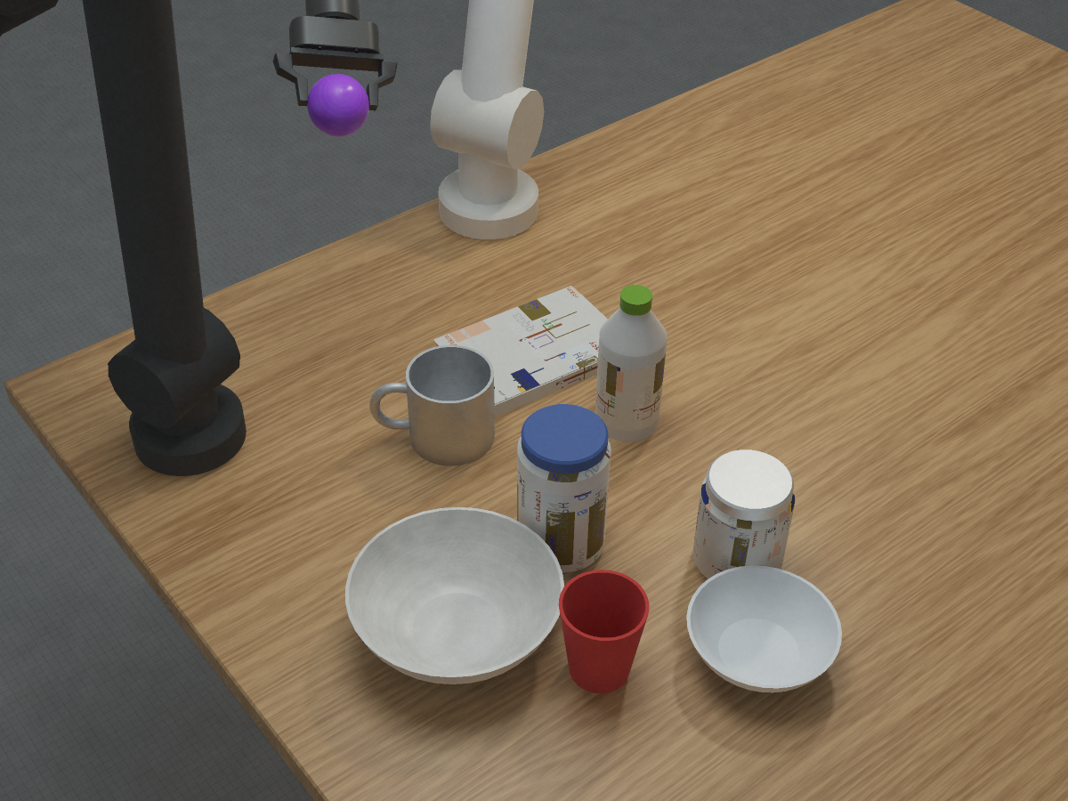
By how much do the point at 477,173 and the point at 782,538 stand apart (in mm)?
609

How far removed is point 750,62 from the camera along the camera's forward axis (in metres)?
3.258

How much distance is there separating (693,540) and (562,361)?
0.851 ft

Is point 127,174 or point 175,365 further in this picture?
point 175,365

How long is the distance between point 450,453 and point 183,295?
11.60 inches

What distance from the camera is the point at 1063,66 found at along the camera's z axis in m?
1.939

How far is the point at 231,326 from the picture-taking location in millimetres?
1497

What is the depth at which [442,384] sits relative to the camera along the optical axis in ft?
4.522

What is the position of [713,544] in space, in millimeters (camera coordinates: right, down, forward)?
(156, 125, 1203)

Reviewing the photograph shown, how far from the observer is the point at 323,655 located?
117.5 centimetres

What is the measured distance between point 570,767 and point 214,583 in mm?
365

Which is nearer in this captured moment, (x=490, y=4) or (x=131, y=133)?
(x=131, y=133)

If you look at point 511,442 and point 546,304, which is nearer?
point 511,442

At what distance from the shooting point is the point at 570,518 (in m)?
1.190

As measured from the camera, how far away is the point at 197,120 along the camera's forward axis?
3.039 meters

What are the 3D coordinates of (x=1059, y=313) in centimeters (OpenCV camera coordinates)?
(58.2, -9.6, 152.9)

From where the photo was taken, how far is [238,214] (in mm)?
2779
